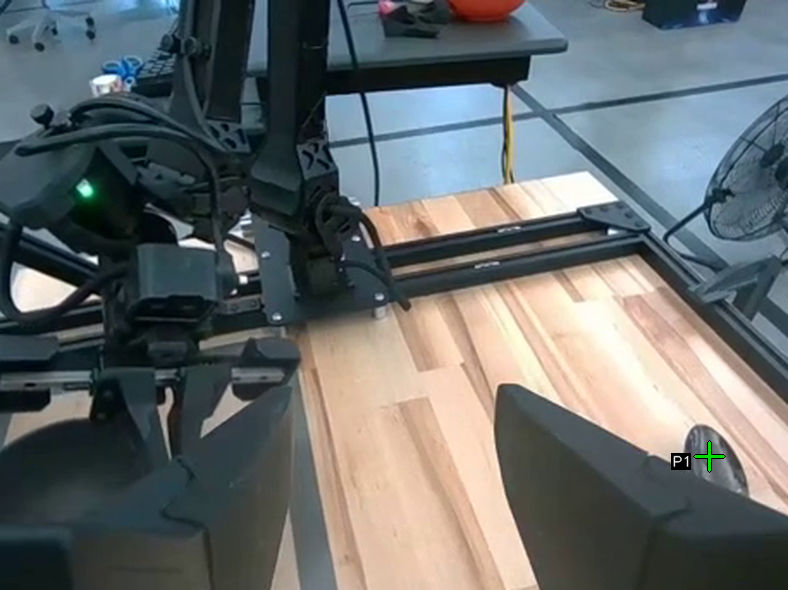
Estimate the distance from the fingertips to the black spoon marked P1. 40.9 cm
